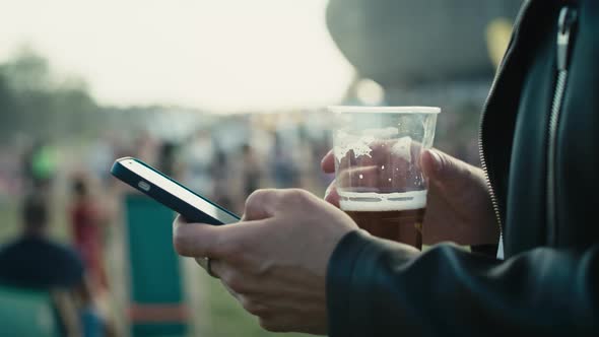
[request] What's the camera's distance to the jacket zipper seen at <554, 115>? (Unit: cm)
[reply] About 83 cm.
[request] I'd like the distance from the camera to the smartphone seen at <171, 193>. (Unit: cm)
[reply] About 94 cm.
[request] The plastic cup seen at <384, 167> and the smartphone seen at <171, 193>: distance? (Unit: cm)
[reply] About 18 cm.
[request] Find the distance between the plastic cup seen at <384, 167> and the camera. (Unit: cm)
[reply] About 98 cm.
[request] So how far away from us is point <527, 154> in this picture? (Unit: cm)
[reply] About 86 cm.
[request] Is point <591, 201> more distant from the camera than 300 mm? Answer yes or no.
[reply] Yes.
